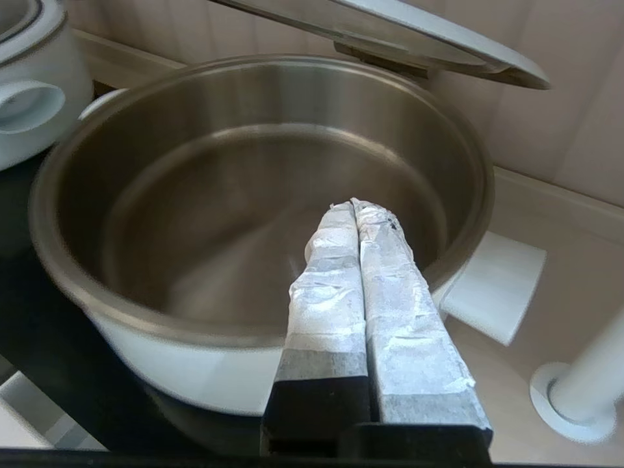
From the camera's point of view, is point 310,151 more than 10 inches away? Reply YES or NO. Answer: YES.
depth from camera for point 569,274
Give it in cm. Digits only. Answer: 36.3
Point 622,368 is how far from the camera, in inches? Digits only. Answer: 9.2
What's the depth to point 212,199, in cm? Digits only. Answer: 41.3
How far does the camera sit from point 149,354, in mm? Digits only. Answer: 252
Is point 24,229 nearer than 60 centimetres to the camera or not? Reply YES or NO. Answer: YES.
